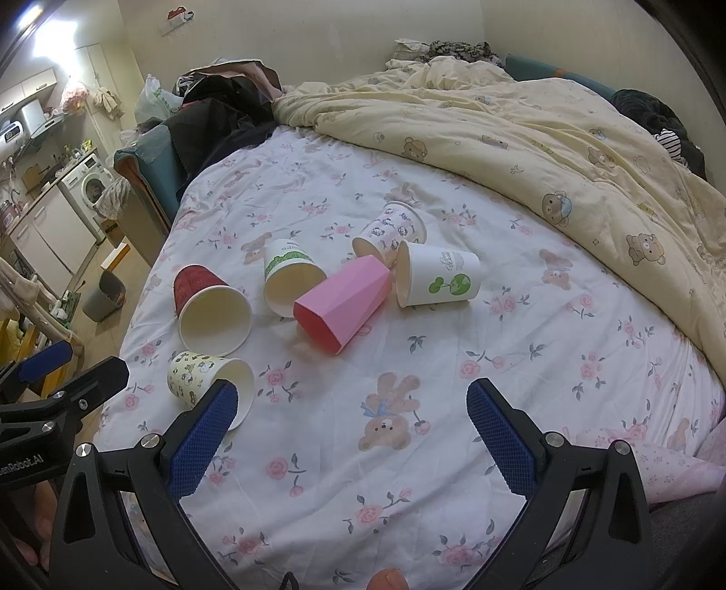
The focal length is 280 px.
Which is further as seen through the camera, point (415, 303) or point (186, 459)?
point (415, 303)

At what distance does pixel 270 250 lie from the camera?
32.7cm

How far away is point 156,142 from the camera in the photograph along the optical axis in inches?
17.82

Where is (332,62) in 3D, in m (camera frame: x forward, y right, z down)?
(1.075, -0.103, -1.270)

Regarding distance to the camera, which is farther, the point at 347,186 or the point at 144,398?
the point at 347,186

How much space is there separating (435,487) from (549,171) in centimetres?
44.6

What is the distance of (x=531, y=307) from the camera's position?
26.4 cm

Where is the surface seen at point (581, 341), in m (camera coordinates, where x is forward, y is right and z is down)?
(0.219, 0.244, 0.041)

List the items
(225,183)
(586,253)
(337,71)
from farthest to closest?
(337,71) → (225,183) → (586,253)

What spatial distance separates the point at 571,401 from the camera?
0.612ft

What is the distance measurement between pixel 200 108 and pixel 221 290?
0.818 meters

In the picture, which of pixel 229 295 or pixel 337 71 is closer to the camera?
pixel 229 295

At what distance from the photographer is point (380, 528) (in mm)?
156

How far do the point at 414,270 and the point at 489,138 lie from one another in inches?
14.06

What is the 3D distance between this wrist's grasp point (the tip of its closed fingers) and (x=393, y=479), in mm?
124

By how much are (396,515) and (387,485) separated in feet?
0.091

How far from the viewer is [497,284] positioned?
0.295 m

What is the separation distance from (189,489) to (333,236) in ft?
1.228

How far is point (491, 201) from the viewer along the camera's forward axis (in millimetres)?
379

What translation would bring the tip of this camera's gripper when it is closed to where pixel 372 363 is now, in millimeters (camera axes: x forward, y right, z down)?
(140, 19, 23)

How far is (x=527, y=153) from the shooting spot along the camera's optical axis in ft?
1.183

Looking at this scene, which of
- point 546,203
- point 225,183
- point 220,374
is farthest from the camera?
point 225,183

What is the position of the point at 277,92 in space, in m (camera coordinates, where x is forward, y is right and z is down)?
(0.949, -0.331, -0.930)

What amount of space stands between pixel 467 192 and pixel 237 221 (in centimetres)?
39.7

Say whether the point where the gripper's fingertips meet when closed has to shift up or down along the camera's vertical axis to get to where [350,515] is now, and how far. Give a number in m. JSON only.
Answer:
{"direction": "down", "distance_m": 0.127}

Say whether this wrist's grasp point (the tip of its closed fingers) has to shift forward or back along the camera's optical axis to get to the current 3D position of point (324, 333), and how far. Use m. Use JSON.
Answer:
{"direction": "forward", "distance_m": 0.129}

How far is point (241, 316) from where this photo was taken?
295 millimetres
